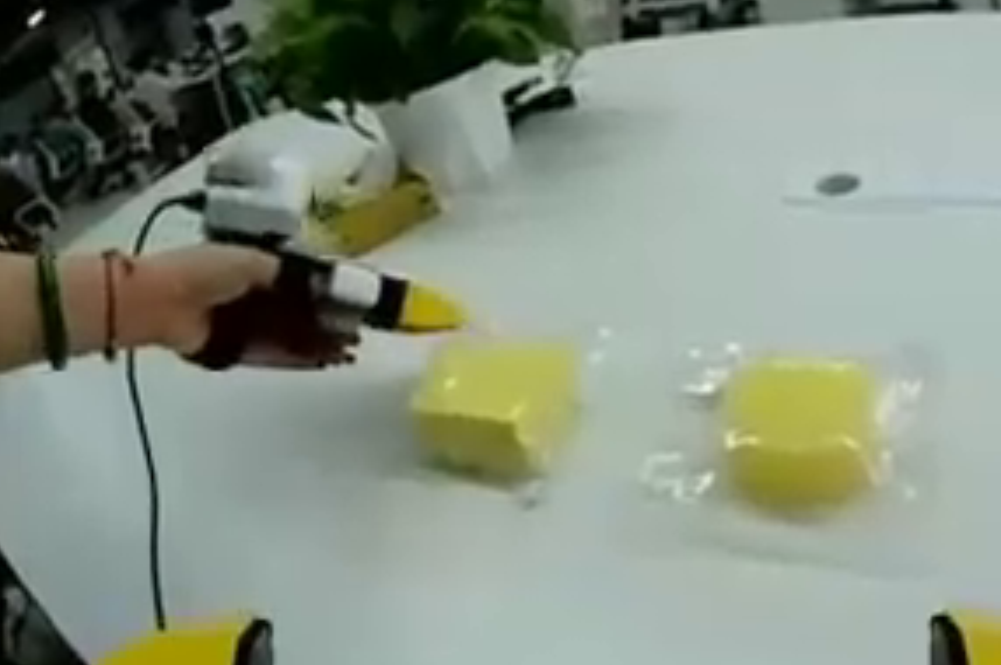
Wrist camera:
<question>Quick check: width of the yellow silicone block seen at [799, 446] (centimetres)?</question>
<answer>7.5</answer>
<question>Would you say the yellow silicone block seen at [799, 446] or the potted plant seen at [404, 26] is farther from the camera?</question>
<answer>potted plant</answer>
